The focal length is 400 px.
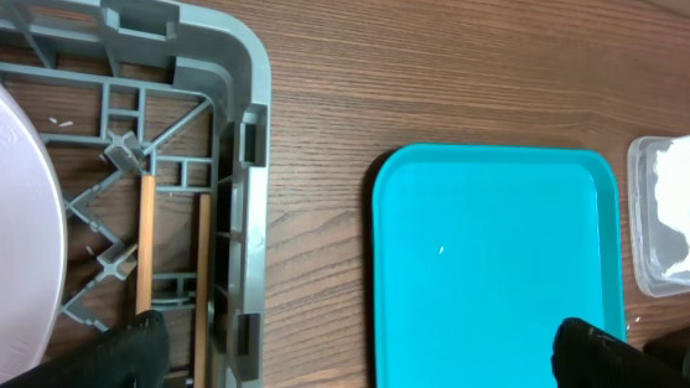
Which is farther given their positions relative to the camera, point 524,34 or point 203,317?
point 524,34

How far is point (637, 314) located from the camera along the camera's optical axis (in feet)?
1.49

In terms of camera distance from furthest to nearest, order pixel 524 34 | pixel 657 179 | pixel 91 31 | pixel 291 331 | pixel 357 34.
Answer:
pixel 657 179
pixel 524 34
pixel 357 34
pixel 291 331
pixel 91 31

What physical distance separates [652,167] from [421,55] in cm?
32.4

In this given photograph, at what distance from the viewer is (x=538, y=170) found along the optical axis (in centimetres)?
39.7

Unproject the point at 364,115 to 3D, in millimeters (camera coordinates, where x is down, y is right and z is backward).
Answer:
(-63, 16, -325)

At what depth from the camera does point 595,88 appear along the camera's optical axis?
1.462 feet

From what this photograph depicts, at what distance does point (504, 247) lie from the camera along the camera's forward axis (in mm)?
374

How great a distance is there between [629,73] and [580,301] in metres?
0.29

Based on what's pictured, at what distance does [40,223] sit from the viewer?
183 millimetres

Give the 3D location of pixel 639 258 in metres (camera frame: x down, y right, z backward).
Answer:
(0.076, 0.348, -0.456)

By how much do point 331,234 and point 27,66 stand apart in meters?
0.21

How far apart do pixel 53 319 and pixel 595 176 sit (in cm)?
47.7

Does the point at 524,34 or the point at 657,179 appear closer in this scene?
the point at 524,34

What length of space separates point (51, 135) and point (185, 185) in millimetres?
74

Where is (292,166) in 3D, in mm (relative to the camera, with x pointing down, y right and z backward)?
(-20, -38, -299)

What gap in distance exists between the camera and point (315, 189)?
1.001 ft

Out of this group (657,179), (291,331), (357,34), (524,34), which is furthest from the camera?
(657,179)

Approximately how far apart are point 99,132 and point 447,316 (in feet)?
0.96

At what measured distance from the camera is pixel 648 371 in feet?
0.21

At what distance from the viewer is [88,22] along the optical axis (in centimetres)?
19.8

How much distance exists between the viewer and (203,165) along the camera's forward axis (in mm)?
261

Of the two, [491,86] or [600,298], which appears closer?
[491,86]
